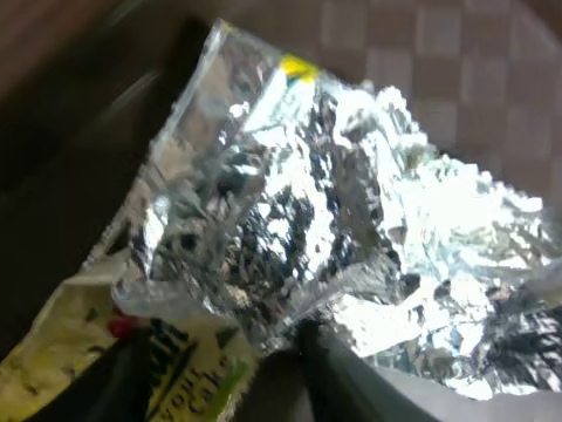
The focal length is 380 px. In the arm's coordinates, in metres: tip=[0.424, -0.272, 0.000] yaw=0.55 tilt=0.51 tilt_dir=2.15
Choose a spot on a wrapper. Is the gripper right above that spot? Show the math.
Wrapper: pixel (299, 216)
Going straight down, the gripper lands at: (223, 345)
Gap right in the picture ≈ 0.016 m
Gap up in the picture ≈ 0.031 m
Picture right, in the arm's axes = (cos(yaw), sin(yaw)) = (cos(0.55), sin(0.55)) = (0.853, 0.523)
Picture up, in the arm's axes = (-sin(yaw), cos(yaw)) = (-0.523, 0.853)
Move = gap right · picture right + gap up · picture up = 0.016 · (0.853, 0.523) + 0.031 · (-0.523, 0.853) = (-0.003, 0.035) m
Goal = tip + move = (0.424, -0.272) + (-0.003, 0.035) = (0.421, -0.237) m
Distance to move = √((-0.003)² + 0.035²) = 0.035 m
Lined up (within 0.02 m)? 0.035 ≥ 0.02, so no
